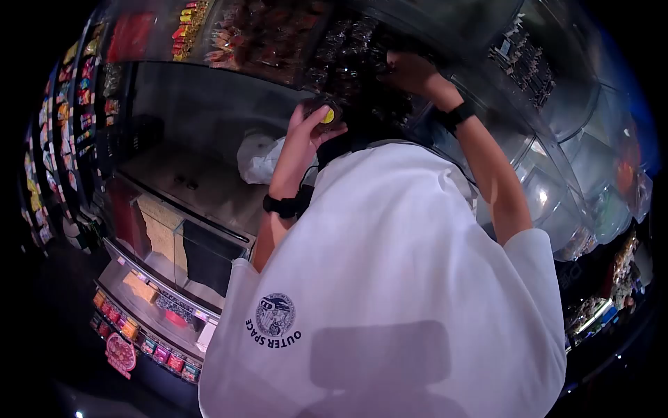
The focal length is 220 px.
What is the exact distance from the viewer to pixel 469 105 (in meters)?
0.551

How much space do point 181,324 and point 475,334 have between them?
4.559 feet

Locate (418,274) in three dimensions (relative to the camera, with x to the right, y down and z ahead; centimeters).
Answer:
(7.5, 4.8, 19.2)

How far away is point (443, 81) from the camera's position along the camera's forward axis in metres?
0.260

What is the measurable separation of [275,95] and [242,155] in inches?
18.53

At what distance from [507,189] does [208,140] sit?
1639mm

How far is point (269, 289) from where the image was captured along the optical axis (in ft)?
0.711

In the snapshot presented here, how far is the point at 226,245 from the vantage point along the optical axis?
94.2 centimetres

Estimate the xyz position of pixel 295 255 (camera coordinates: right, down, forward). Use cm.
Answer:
(-5.1, 3.6, 23.6)

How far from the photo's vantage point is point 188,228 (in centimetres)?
90.1

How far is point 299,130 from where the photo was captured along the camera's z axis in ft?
1.015

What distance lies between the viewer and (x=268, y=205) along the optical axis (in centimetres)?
35.5

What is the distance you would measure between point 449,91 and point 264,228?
388 mm

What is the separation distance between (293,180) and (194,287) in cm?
124.1

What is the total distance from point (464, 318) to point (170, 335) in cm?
149.2

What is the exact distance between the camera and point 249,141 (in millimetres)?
1160

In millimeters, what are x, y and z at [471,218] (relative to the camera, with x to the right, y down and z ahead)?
(203, -8, 290)

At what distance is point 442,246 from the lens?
214 millimetres
